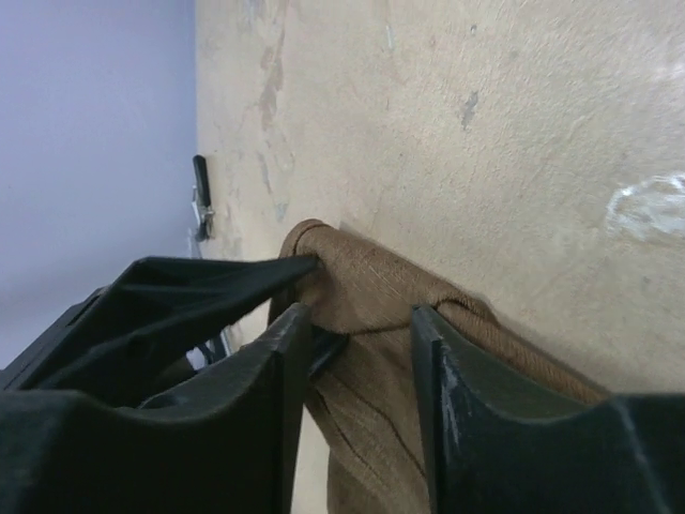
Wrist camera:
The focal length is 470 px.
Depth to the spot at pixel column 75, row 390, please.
13.9 centimetres.
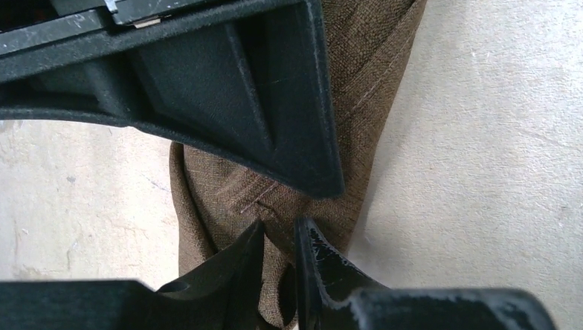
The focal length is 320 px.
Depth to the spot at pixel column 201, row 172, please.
16.2 centimetres.
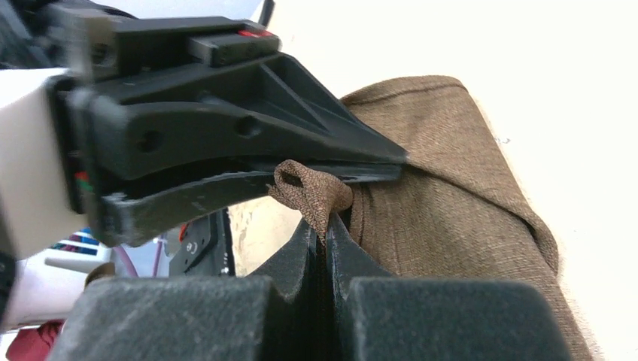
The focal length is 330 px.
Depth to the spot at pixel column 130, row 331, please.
3.1 centimetres.
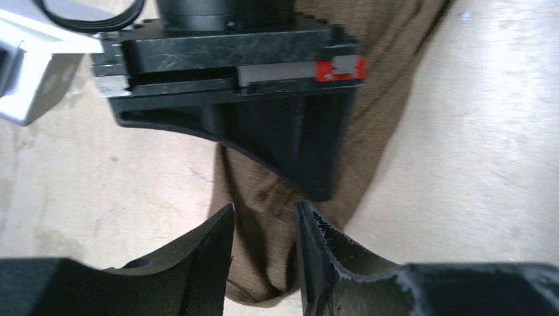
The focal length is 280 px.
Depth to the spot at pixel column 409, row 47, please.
16.7 centimetres.
